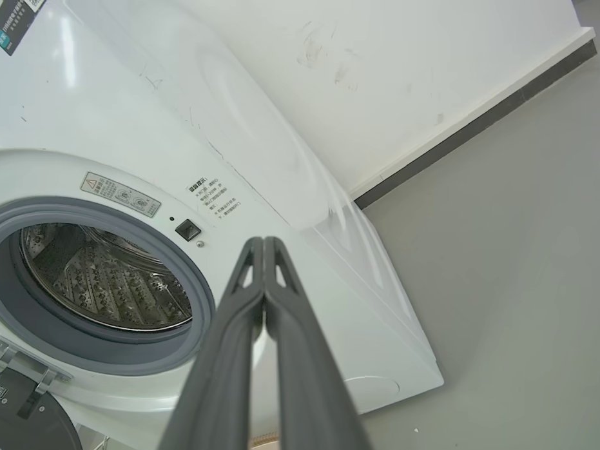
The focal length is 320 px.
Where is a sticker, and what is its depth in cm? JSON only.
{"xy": [96, 184], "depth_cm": 34.1}
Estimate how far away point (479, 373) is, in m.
0.495
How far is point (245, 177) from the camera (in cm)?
31.4
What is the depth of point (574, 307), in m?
0.461
